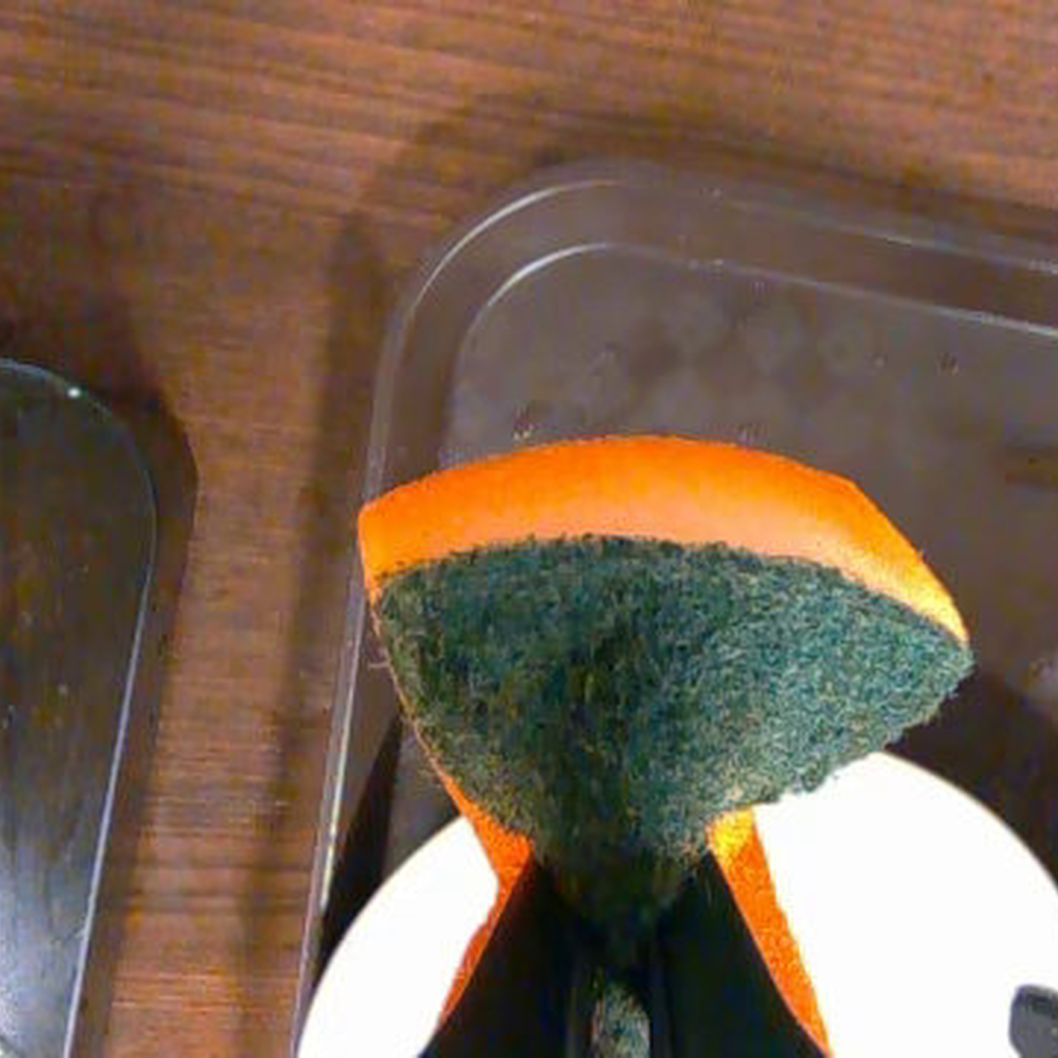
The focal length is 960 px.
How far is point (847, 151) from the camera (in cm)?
20.5
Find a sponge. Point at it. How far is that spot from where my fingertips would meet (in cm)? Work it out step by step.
Where the fingertips would meet: pixel (622, 869), depth ≈ 9.5 cm
Sponge: pixel (671, 621), depth ≈ 7.9 cm
Ahead = object depth - fingertip depth = 7.9 - 9.5 = -1.6 cm
Right of the fingertips ≈ 0.4 cm
Down from the fingertips ≈ -2.6 cm
Straight-line distance = sqrt(ahead^2 + right^2 + down^2) = sqrt((-1.6)^2 + 0.4^2 + (-2.6)^2) = 3.1 cm
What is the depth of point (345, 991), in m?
0.21
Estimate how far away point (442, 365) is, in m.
0.20
